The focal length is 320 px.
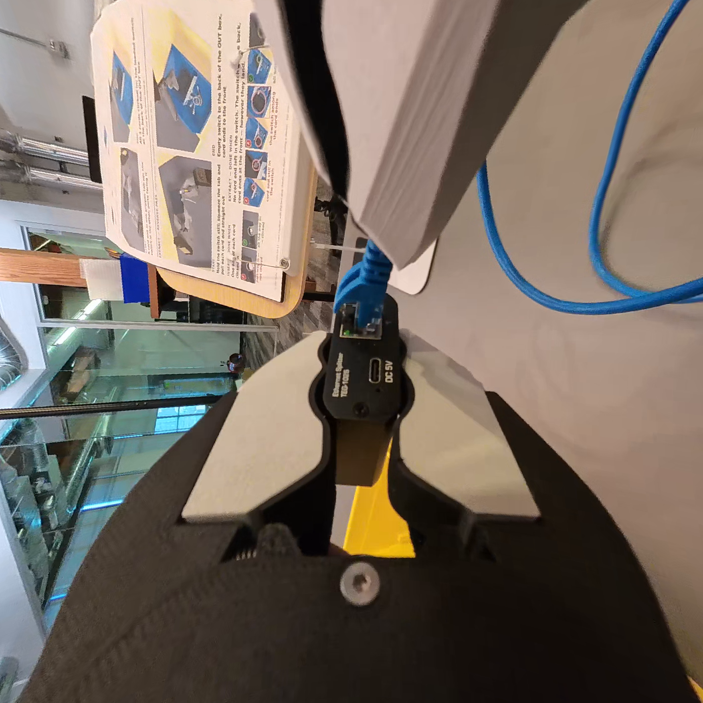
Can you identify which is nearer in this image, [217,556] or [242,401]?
[217,556]

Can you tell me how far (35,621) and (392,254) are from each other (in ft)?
17.298

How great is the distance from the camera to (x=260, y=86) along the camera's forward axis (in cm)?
34.2

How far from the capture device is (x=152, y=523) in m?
0.061

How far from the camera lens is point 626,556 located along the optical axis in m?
0.053

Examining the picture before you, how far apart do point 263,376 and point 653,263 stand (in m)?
0.254

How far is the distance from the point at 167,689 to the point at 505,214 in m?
0.363

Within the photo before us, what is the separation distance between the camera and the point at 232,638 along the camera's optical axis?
0.043 metres

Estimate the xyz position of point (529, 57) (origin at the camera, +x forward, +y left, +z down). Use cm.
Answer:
(3.4, -1.9, -3.1)

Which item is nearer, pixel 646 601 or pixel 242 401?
pixel 646 601

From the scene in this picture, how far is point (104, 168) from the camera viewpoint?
52.3 centimetres

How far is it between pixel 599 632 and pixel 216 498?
6.7 centimetres

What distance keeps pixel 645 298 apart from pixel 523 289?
7.7cm

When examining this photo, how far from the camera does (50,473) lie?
4.351 metres

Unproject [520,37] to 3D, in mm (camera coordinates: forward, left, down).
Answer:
(31, -16, -29)

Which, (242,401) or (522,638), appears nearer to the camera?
(522,638)

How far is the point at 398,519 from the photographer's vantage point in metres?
0.417

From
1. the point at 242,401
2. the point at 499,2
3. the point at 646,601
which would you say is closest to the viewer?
the point at 499,2

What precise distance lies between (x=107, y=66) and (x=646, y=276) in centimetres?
64.3

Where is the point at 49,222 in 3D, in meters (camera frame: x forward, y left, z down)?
(3.146, 2.791, -1.182)

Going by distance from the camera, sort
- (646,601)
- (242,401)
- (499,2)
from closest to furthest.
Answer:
(499,2) → (646,601) → (242,401)

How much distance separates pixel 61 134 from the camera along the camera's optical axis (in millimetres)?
3394

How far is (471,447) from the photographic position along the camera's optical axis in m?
0.074
